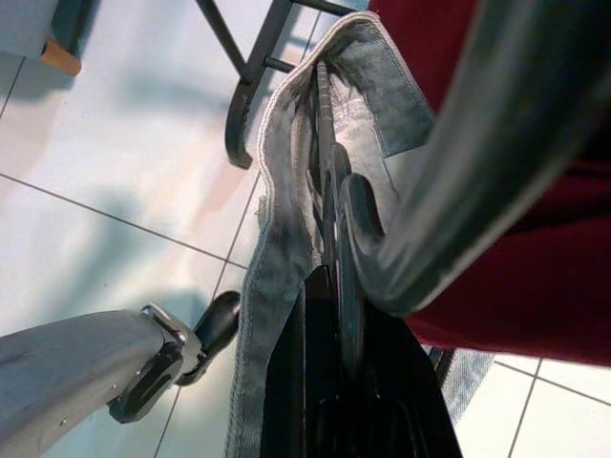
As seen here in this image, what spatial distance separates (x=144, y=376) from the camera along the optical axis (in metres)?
0.344

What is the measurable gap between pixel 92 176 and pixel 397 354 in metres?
0.791

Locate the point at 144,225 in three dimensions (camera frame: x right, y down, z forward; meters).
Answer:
(-0.298, 0.006, 0.705)

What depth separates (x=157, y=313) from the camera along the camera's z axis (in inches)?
15.92

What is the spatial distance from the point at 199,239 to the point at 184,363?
289 millimetres

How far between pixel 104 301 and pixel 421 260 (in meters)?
0.756

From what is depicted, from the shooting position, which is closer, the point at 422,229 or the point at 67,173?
the point at 422,229

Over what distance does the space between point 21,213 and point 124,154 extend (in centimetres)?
23.7

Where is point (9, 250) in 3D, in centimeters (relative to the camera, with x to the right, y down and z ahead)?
(-57.2, 5.5, 72.9)

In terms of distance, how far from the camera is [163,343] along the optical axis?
0.380 meters

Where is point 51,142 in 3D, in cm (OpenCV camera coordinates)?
(-49.9, -15.7, 74.2)

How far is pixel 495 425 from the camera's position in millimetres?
627

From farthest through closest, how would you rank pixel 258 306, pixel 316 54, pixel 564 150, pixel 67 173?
pixel 67 173 → pixel 316 54 → pixel 258 306 → pixel 564 150

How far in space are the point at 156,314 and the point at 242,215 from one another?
1.012 feet

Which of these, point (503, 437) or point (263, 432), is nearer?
point (263, 432)

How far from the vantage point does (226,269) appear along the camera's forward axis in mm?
683

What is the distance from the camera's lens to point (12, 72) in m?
0.765

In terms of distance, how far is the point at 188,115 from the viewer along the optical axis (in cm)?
71.4

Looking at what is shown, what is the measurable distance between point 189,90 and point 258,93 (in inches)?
5.30

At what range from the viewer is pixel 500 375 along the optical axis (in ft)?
2.075

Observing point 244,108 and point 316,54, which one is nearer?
point 316,54

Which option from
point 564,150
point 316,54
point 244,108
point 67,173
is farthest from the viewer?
point 67,173

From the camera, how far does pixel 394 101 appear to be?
149mm
